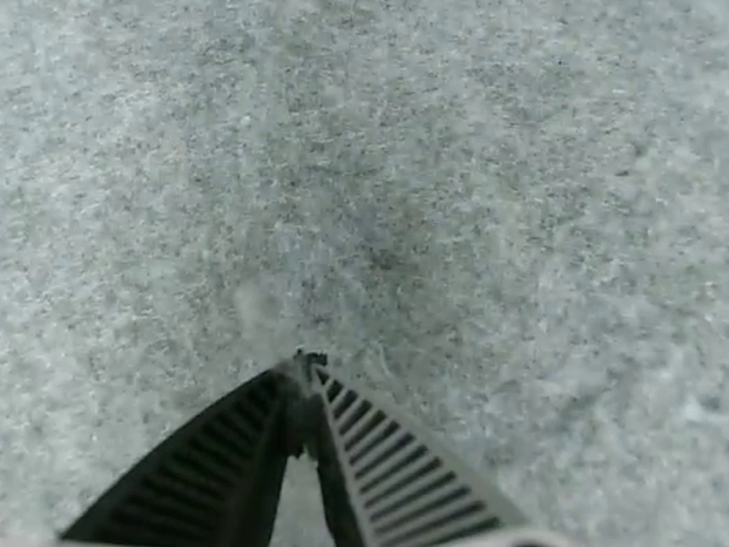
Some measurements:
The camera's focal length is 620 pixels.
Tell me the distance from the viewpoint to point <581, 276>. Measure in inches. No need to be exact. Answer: 6
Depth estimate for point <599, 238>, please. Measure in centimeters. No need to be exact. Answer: 16
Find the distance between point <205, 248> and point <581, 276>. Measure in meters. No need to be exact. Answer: 0.10
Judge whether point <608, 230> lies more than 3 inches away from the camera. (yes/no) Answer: Yes.
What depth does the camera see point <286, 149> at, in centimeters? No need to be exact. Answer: 17
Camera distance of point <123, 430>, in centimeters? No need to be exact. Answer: 15
